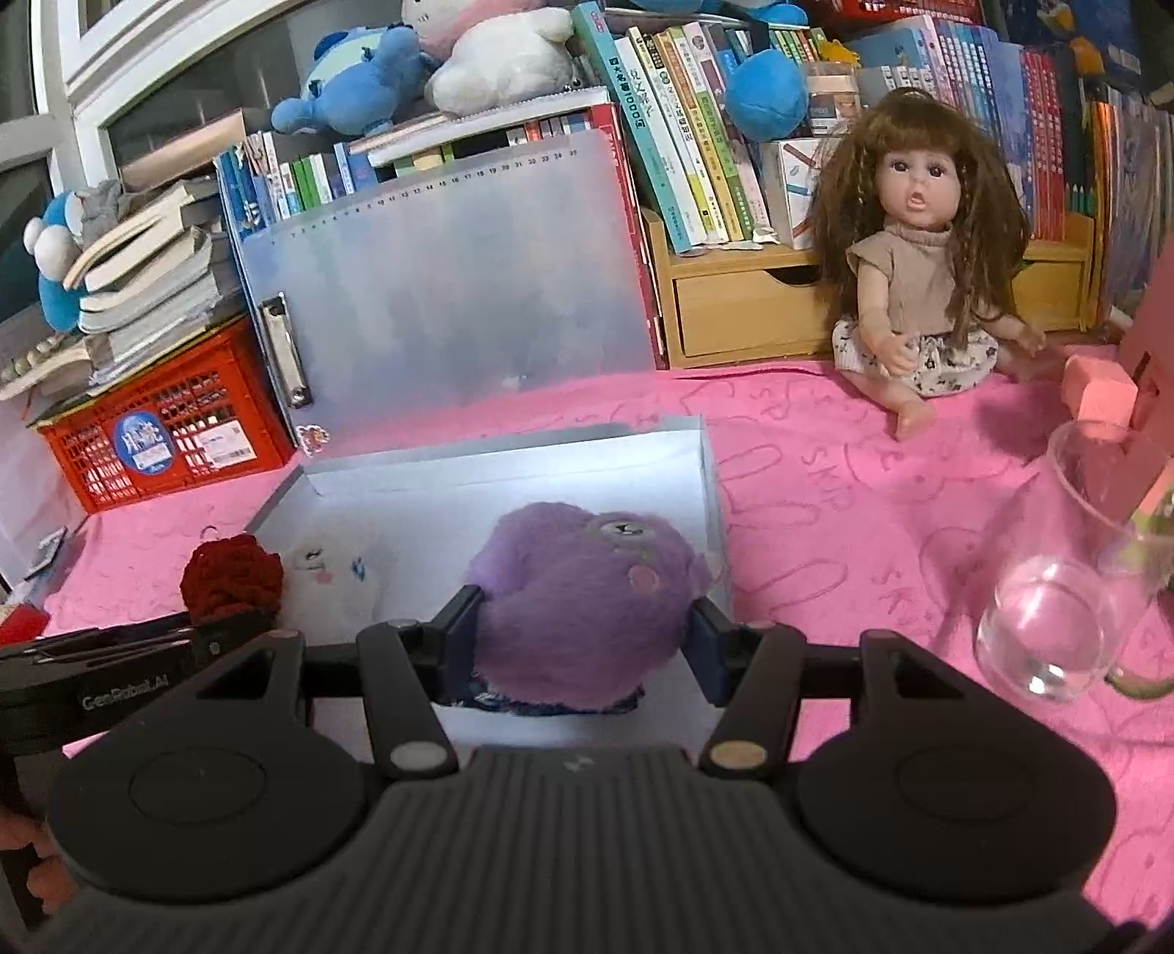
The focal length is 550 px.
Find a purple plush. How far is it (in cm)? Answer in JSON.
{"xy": [588, 601], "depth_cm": 12.1}
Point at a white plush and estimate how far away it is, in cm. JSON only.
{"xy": [511, 57], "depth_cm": 36.9}
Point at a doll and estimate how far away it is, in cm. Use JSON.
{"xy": [919, 223], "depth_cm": 31.0}
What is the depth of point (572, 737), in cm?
20.2
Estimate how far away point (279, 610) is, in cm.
23.6
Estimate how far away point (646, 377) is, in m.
0.435
